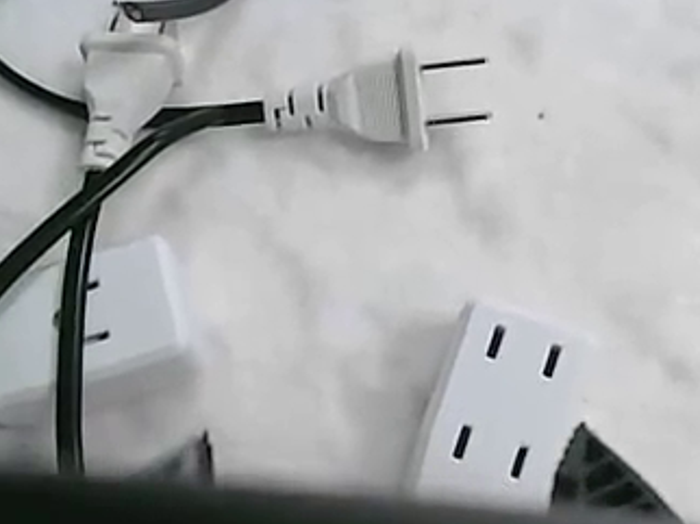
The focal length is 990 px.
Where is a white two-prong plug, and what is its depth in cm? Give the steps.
Position in the image: (375, 101)
Opposite edges: (374, 142), (383, 62)
Apparent size = √((383 − 374)² + (142 − 62)²) = 81 px
Physical size ≈ 1.6 cm
Depth = focal length × physical size / apparent size = 990 × 1.6 / 81 = 19.6 cm
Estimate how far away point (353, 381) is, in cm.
19.3
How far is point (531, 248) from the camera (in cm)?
19.1
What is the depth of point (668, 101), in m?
0.19
